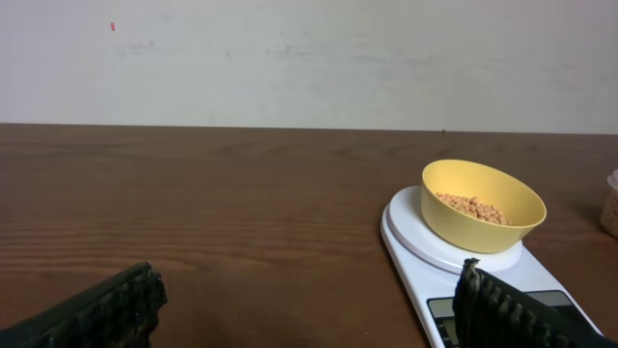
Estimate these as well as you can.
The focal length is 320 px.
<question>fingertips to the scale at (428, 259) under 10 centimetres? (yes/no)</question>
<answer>No</answer>
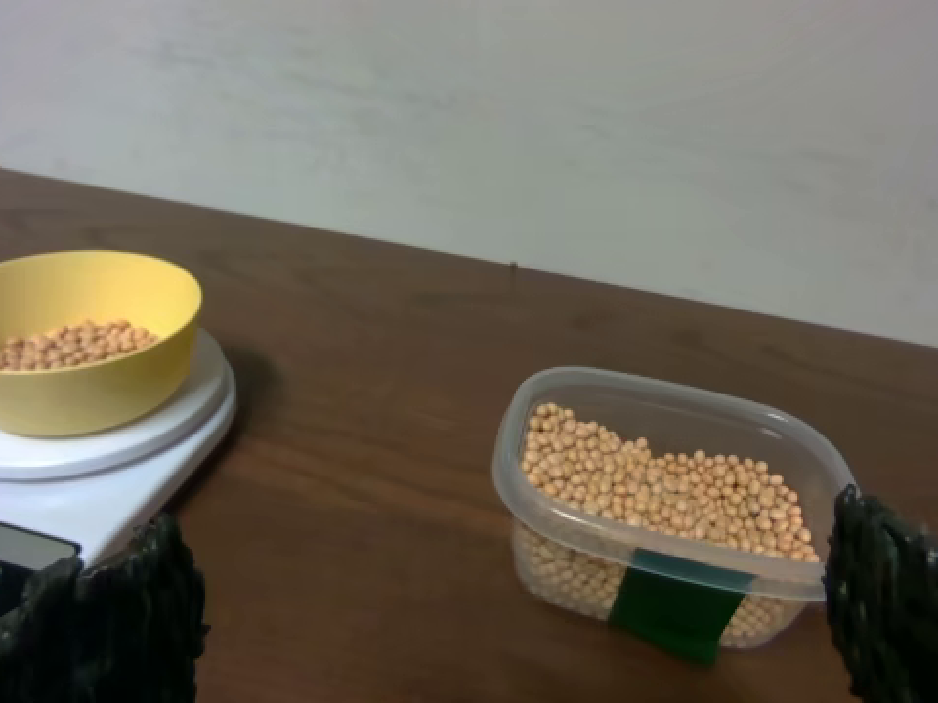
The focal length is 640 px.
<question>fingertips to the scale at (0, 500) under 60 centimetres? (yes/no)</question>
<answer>Yes</answer>
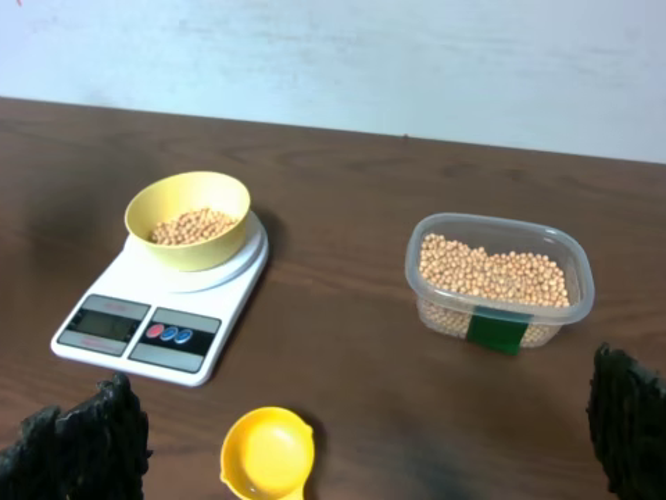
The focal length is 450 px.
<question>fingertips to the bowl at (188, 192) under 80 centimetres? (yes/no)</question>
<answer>Yes</answer>
